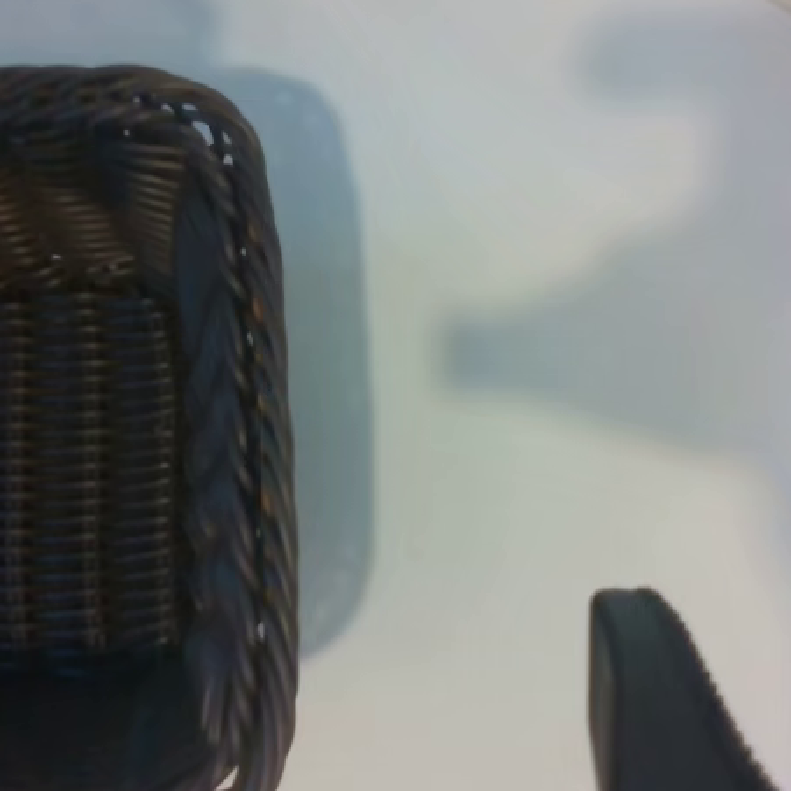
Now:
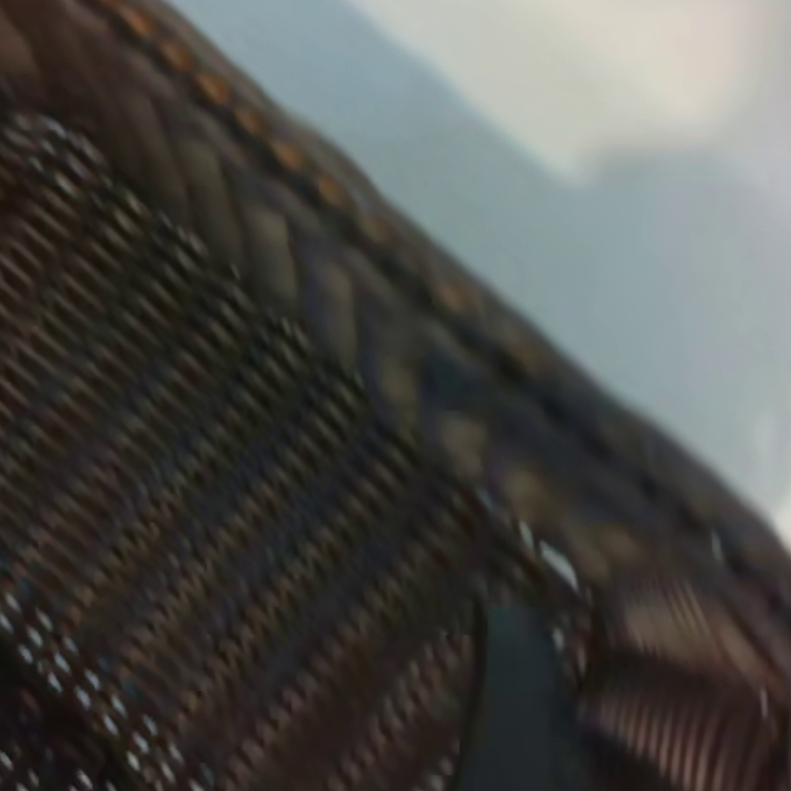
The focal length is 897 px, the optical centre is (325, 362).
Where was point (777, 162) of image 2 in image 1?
[706, 288]
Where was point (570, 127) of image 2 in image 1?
[518, 250]
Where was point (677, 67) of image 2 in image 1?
[615, 200]
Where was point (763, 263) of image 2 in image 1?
[695, 381]
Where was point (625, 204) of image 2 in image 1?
[568, 322]
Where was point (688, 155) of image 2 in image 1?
[625, 279]
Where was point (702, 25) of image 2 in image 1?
[637, 163]
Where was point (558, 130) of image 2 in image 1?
[507, 253]
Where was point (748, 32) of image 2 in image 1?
[678, 170]
